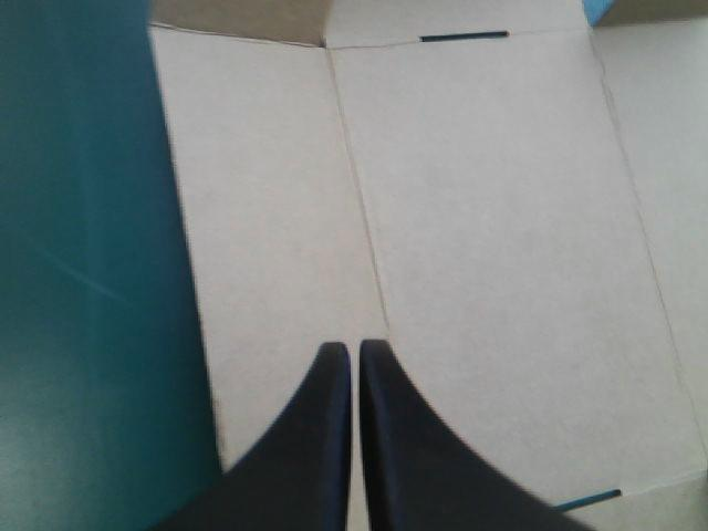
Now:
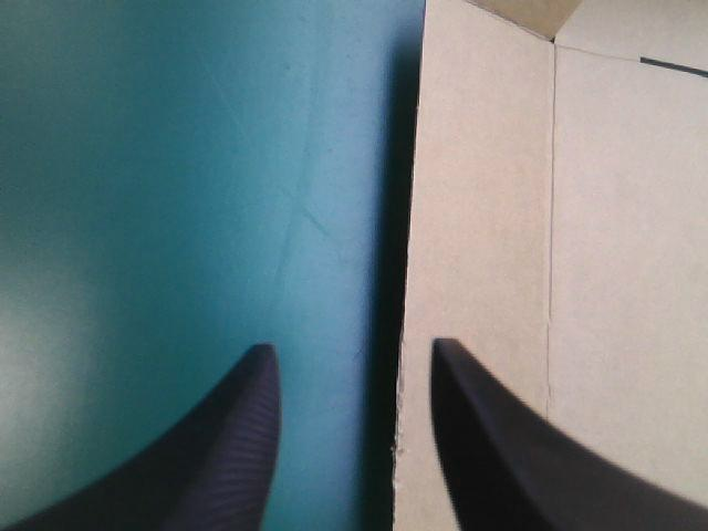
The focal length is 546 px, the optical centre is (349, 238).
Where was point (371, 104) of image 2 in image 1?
[142, 166]
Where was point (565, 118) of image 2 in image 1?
[356, 122]
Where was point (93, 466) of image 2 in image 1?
out of view
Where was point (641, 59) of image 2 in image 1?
[421, 38]
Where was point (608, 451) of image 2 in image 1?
[478, 445]
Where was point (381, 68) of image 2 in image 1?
[144, 124]
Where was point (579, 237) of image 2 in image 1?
[398, 238]
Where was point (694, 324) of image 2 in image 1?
[538, 290]
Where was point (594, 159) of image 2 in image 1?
[396, 155]
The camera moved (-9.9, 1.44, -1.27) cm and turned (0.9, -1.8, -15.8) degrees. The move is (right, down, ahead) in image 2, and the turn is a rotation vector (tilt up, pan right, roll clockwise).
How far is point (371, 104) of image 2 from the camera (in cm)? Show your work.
Same point in image 1: (142, 166)
Lens distortion: small
Without the rotation = (142, 166) rotated by (-0.9, 1.8, 15.8) degrees = (187, 125)
Parallax in x = 187 − 371 = -184 px
Pixels from centre = 187 − 349 = -162 px
Depth = (focal length × move right − pixels from centre × move ahead) / parallax = (546 × (-9.9) − (-162) × (-1.27)) / (-184) = (-5405.4 − 205.74) / (-184) = -5611.14 / (-184) = 30.5 cm
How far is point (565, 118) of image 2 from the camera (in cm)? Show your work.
Same point in image 1: (356, 122)
Lens distortion: small
Without the rotation = (356, 122) rotated by (-0.9, 1.8, 15.8) degrees = (403, 139)
Parallax in x = 403 − 565 = -162 px
Pixels from centre = 403 − 349 = 54 px
Depth = (focal length × move right − pixels from centre × move ahead) / parallax = (546 × (-9.9) − 54 × (-1.27)) / (-162) = (-5405.4 − (-68.58)) / (-162) = -5336.82 / (-162) = 32.9 cm
